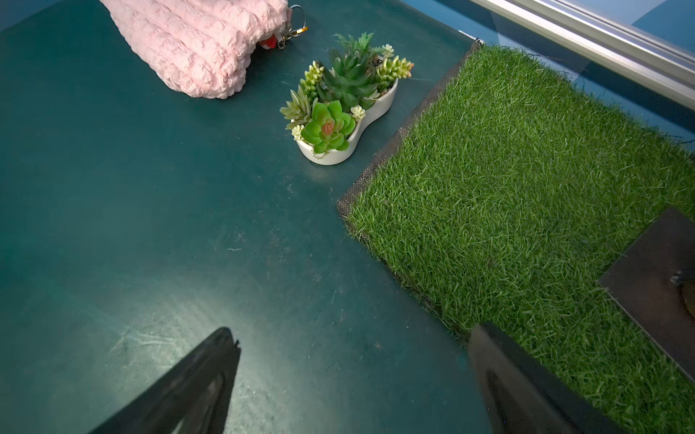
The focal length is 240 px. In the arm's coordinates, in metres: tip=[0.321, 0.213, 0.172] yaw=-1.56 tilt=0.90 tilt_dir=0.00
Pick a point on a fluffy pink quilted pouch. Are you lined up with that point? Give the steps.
Fluffy pink quilted pouch: pixel (194, 39)
Going straight down, the gripper lands at: (344, 335)
Offset right in the picture ≈ -0.191 m
Offset up in the picture ≈ 0.302 m
Picture right, in the arm's axes = (cos(yaw), sin(yaw)) = (cos(-1.56), sin(-1.56)) = (0.011, -1.000)
Picture up, in the arm's axes = (-sin(yaw), cos(yaw)) = (1.000, 0.011)
Move = offset right × picture right + offset up × picture up = -0.191 × (0.011, -1.000) + 0.302 × (1.000, 0.011) = (0.300, 0.194) m
New position = tip + move = (0.321, 0.213) + (0.300, 0.194) = (0.621, 0.407) m
Length of the move = √(0.300² + 0.194²) = 0.357 m
Lined up (within 0.02 m)? 0.357 ≥ 0.02, so no
